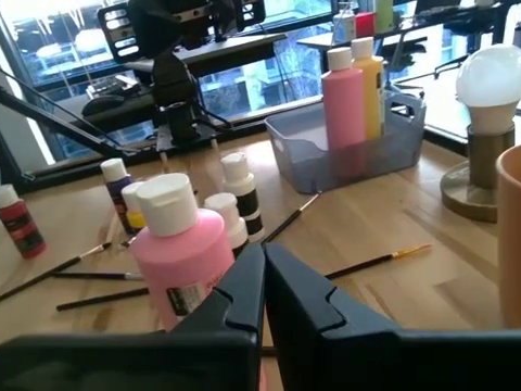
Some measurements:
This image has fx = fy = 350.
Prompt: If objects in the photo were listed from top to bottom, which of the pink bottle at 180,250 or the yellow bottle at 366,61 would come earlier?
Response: the yellow bottle

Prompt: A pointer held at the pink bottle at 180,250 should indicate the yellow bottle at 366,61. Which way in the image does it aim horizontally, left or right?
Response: right

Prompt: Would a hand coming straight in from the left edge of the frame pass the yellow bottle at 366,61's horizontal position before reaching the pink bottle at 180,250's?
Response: no

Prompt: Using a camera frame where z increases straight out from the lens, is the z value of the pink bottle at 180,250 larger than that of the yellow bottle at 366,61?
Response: no

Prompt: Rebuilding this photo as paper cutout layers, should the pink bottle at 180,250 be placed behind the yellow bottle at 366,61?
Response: no

